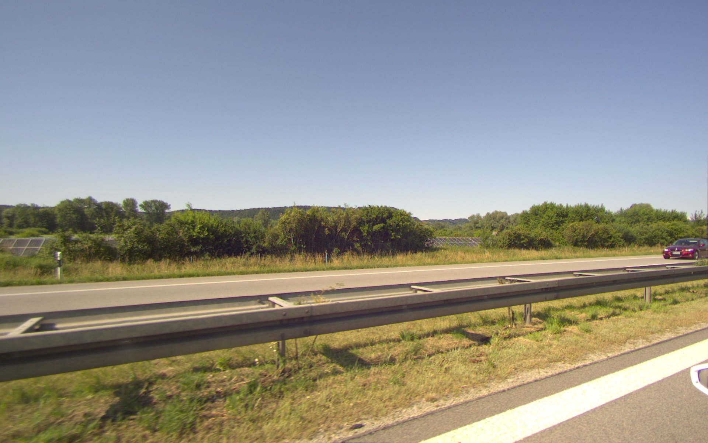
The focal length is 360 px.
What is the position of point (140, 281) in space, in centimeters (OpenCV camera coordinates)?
(-661, 168, 1110)

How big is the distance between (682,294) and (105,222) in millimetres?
26197

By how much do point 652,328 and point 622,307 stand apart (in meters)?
0.95

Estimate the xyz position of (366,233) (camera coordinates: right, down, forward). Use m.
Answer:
(0.78, 0.72, 29.53)

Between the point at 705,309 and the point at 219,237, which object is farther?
the point at 219,237

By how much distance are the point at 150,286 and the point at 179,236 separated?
1430 centimetres

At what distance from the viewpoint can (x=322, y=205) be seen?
98.4 ft

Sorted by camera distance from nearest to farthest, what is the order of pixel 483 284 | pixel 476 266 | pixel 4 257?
pixel 483 284 < pixel 476 266 < pixel 4 257

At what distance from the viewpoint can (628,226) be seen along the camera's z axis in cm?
5294

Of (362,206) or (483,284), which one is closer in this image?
(483,284)

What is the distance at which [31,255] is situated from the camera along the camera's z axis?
18604mm

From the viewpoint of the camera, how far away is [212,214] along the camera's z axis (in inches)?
1010

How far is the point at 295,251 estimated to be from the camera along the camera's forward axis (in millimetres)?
27365

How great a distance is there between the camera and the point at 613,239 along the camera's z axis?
50.1 m

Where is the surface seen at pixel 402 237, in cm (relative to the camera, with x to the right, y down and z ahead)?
(400, 111, 3150)

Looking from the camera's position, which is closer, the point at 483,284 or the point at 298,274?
the point at 483,284

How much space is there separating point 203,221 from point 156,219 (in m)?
2.84

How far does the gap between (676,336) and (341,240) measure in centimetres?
2417

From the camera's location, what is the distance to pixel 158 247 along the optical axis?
74.3ft

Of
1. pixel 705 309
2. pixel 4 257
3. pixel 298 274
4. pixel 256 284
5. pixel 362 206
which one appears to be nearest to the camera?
pixel 705 309

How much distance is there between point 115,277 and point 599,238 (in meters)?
52.2

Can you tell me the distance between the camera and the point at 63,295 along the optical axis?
27.6 ft

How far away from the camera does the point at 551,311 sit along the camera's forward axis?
242 inches
